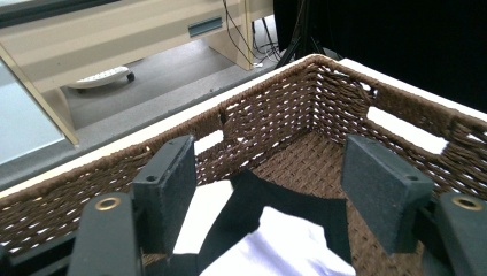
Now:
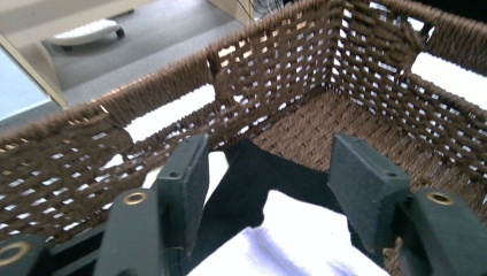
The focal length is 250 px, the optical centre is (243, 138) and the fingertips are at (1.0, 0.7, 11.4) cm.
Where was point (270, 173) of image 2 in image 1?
[265, 194]
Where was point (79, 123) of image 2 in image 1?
[131, 158]
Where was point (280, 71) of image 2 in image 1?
[272, 119]
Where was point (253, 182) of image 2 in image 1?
[251, 201]
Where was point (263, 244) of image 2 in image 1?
[261, 246]
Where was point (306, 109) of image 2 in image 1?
[294, 146]
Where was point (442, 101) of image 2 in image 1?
[389, 140]
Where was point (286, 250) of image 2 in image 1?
[279, 251]
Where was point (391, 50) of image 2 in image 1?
[351, 103]
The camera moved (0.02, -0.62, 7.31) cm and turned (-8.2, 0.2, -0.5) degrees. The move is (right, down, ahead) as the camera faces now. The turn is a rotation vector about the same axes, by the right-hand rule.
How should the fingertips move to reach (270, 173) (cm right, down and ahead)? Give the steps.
In image 1: (265, 194)
Lens distortion: small
With the camera's turn undone = (265, 194) rotated by (8.2, -0.2, 0.5) degrees = (263, 158)
Shift in y = 158 - 173 = -15 px
Pixels from centre = 158 - 138 = 20 px
Depth = (focal length · move down - pixels from centre · move ahead) / shift = (250 · (-0.62) - 20 · 7.31) / (-15) = (-155 - 146.2) / (-15) = -301.2 / (-15) = 20.1 cm
Right of the camera = (x - centre x) · depth / focal length = (270 - 243) · 20.1 / 250 = 2.2 cm
Down from the camera = (y - centre y) · depth / focal length = (173 - 138) · 20.1 / 250 = 2.8 cm
Offset = (right, down, depth) - fingertips = (2.2, 2.8, 20.1) - (1.0, 0.7, 11.4) = (1.2, 2.1, 8.7) cm
Between the fingers? no
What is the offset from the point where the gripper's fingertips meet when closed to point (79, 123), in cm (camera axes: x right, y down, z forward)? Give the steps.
In image 1: (131, 158)
Lens distortion: small
With the camera's turn undone = (131, 158) rotated by (8.2, -0.2, 0.5) degrees = (130, 121)
Shift in x = 130 - 79 = 51 px
Pixels from centre = 130 - 243 = -113 px
Depth = (focal length · move right - pixels from centre · move ahead) / shift = (250 · 0.02 - (-113) · 7.31) / 51 = (5 - (-826.03)) / 51 = 831.03 / 51 = 16.3 cm
Right of the camera = (x - centre x) · depth / focal length = (79 - 243) · 16.3 / 250 = -10.7 cm
Down from the camera = (y - centre y) · depth / focal length = (123 - 138) · 16.3 / 250 = -1.0 cm
Offset = (right, down, depth) - fingertips = (-10.7, -1.0, 16.3) - (1.0, 0.7, 11.4) = (-11.7, -1.7, 4.9) cm
Between the fingers? no
